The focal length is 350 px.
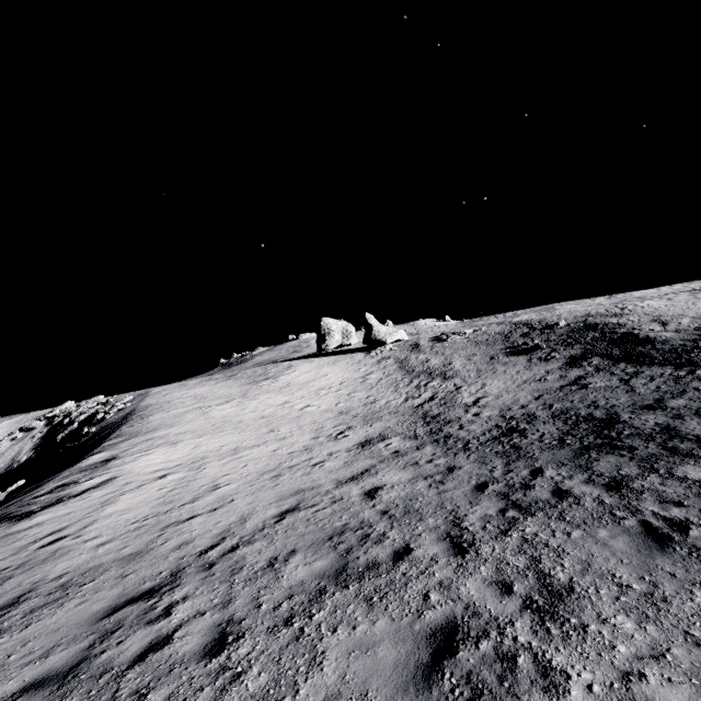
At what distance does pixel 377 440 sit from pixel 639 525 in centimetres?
1342

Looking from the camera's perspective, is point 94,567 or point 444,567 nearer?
point 444,567

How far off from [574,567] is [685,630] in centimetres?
147

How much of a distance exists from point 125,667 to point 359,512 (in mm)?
5472

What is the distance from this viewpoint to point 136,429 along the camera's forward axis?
2839 centimetres

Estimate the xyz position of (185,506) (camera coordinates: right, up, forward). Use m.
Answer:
(-5.67, -5.37, 12.05)

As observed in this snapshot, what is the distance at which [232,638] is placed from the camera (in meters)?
5.00

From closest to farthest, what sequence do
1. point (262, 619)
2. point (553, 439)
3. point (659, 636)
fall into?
point (659, 636)
point (262, 619)
point (553, 439)

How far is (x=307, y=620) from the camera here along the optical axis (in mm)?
5090

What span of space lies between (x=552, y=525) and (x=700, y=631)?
2.91 metres

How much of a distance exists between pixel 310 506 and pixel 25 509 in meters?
12.7

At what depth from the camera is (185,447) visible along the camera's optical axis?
21.8 metres

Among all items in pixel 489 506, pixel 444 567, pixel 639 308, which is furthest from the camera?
pixel 639 308

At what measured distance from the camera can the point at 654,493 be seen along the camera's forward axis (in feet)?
23.2

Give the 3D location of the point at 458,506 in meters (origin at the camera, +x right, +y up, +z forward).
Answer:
(2.58, -3.73, 8.37)

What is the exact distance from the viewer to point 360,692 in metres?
3.72

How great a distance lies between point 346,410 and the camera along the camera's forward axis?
97.1ft

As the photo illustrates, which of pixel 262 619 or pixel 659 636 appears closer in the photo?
pixel 659 636

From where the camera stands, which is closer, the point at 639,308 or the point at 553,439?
the point at 553,439

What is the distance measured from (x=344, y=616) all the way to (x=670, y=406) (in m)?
15.1

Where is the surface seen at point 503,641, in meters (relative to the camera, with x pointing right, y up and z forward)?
(1.77, -3.38, 4.07)

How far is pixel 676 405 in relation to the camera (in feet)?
44.1

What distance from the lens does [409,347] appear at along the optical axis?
5078 centimetres
